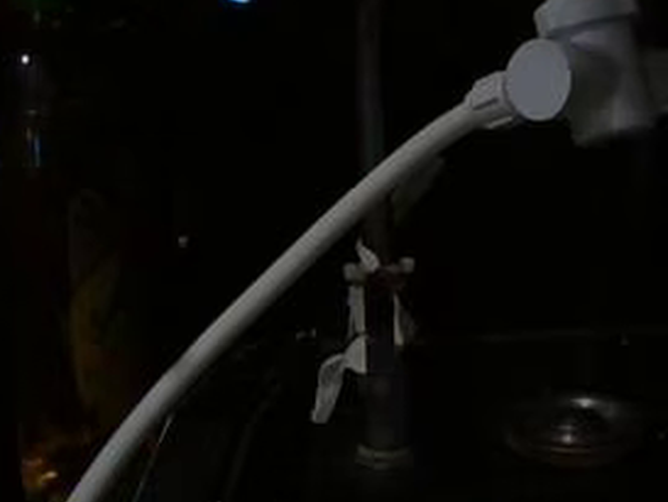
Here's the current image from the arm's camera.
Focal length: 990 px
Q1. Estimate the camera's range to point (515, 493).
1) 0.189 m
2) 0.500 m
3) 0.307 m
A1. 2) 0.500 m

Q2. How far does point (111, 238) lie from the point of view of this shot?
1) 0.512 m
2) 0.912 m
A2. 1) 0.512 m

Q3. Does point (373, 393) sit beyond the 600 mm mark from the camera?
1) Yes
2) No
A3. 2) No

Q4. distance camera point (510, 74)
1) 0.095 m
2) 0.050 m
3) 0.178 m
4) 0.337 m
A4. 4) 0.337 m

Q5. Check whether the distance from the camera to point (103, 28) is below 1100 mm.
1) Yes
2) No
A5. 1) Yes

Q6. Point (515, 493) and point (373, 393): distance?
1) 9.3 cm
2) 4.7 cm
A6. 1) 9.3 cm

